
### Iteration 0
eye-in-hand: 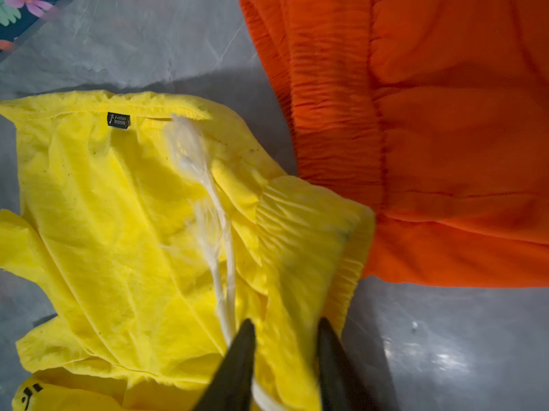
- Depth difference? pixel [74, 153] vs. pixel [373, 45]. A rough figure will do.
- about 16 cm
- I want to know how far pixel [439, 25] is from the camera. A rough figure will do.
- about 12 cm
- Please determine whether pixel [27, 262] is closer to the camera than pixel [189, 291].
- no
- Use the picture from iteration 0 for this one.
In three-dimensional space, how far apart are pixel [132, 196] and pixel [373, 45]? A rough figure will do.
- about 24 cm
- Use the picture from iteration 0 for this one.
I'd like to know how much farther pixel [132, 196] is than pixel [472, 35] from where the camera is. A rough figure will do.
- about 12 cm

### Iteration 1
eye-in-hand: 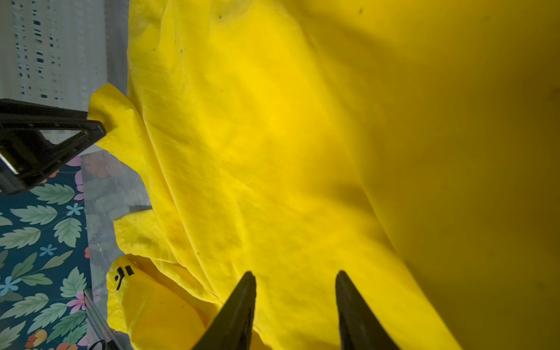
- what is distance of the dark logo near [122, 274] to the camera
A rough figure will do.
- about 27 cm
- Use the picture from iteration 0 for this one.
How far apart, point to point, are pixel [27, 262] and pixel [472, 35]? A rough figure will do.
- about 50 cm
